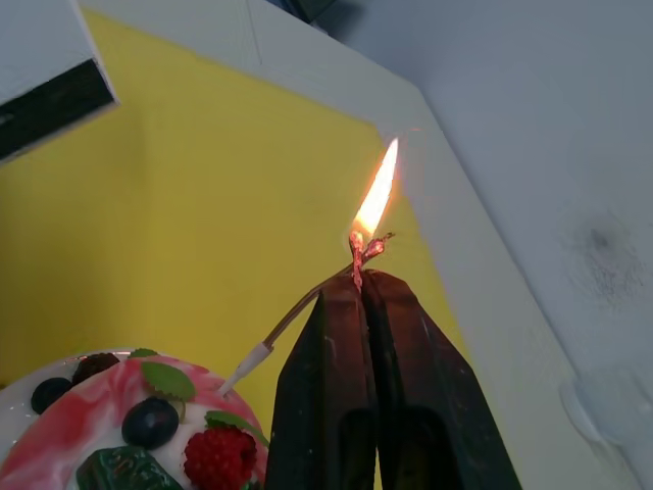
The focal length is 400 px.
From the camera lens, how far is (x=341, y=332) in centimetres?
7.1

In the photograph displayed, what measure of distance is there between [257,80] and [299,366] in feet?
1.359

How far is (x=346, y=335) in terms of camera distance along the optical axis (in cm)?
7.1

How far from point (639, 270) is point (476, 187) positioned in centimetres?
26.2

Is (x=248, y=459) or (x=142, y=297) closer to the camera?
(x=248, y=459)

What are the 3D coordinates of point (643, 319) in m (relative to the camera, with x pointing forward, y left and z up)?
(0.466, -0.377, -0.089)

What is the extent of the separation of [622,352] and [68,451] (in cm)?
56.9

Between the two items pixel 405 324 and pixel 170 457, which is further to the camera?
pixel 170 457

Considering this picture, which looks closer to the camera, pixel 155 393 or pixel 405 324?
pixel 405 324

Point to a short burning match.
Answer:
(359, 251)

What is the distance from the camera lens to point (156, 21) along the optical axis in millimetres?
377

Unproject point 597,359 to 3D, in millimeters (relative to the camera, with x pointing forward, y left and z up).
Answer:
(493, -341, -146)

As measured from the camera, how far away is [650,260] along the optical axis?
473 mm

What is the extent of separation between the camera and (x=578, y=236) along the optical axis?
1.771ft

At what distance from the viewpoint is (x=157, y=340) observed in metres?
0.206

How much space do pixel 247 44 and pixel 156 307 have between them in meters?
0.365

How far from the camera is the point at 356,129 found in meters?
0.494

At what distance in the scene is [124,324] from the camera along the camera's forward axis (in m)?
0.201
